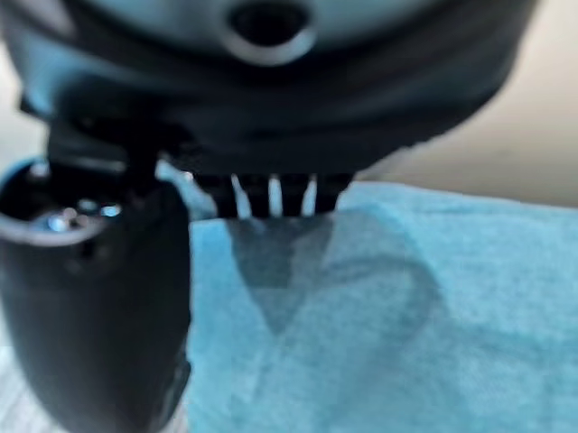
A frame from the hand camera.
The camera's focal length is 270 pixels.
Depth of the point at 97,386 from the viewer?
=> 6.8 cm
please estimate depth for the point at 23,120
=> 22.0 cm
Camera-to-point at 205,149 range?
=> 6.4 cm
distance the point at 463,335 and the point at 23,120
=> 32.7 cm
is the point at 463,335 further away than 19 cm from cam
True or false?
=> false
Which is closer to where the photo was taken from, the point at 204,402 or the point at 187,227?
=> the point at 187,227
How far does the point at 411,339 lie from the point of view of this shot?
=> 9.3 cm
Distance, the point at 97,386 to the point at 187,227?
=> 4.5 cm
